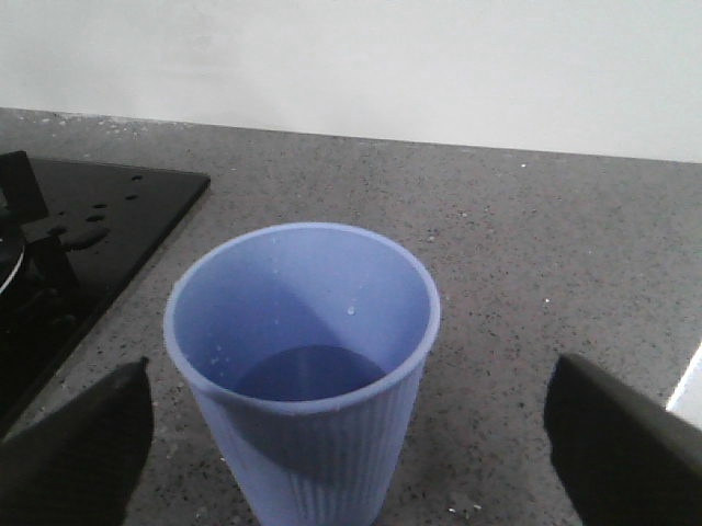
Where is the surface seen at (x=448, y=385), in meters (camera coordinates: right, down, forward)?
(0.046, 0.067, 0.270)

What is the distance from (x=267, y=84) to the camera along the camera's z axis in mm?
484

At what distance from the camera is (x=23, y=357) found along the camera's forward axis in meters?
0.275

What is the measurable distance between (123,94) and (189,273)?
0.409m

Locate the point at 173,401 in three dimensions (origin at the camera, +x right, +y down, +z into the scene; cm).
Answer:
(-8.7, 7.2, 26.0)

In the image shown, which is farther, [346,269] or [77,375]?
[77,375]

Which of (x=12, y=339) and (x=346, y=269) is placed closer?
(x=346, y=269)

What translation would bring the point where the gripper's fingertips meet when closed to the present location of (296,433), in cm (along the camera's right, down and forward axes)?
(-1.6, 1.5, 2.0)

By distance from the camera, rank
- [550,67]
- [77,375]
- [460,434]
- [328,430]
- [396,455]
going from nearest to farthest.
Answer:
[328,430] < [396,455] < [460,434] < [77,375] < [550,67]

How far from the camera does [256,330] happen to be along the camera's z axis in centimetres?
20.4

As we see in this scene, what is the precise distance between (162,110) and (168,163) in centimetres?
9.2

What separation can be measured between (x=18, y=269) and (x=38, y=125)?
0.791ft

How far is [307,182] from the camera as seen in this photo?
42.9 cm

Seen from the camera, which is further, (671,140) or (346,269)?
(671,140)

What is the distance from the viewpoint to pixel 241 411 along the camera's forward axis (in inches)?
5.22

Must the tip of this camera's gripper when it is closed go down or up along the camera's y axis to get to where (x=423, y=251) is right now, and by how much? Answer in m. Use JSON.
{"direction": "up", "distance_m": 0.032}

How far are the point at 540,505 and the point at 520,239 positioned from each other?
191 millimetres

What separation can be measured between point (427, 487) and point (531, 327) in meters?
0.118

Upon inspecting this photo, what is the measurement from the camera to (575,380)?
0.342 ft

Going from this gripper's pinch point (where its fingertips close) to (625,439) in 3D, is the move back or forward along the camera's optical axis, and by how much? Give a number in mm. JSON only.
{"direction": "back", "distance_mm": 29}

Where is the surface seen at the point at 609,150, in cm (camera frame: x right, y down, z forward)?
(22.3, -8.9, 47.5)

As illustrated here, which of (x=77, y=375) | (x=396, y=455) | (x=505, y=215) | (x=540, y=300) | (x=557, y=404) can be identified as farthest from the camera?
(x=505, y=215)

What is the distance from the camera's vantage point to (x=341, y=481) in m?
0.162

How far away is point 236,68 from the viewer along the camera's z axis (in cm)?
47.9

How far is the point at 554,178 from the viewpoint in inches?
17.13

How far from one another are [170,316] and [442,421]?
14.8 centimetres

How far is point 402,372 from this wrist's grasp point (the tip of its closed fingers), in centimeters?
2.7
